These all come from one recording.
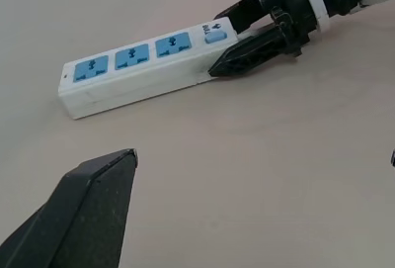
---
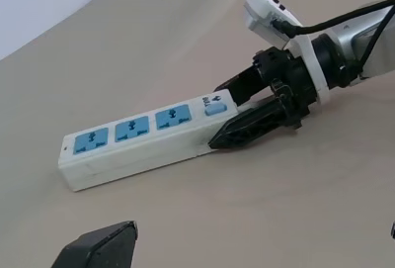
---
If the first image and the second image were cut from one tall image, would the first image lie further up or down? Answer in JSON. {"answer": "down"}
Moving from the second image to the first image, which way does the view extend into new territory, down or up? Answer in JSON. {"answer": "down"}
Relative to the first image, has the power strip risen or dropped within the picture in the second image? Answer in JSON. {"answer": "dropped"}
